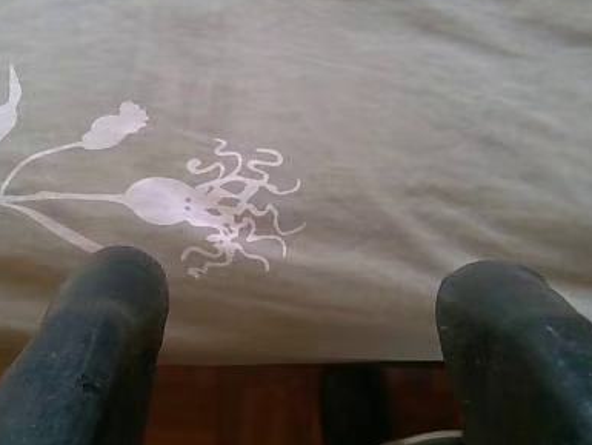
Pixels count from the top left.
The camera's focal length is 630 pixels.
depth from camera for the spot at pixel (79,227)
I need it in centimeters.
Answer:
25.8 centimeters
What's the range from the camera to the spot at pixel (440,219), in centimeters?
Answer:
25.2 centimeters
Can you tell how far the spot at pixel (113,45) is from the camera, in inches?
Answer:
10.6 inches
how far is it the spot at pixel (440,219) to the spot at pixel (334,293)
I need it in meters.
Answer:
0.052 meters
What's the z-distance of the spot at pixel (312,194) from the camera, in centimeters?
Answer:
25.5 centimeters
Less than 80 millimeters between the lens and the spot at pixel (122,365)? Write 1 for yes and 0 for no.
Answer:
1
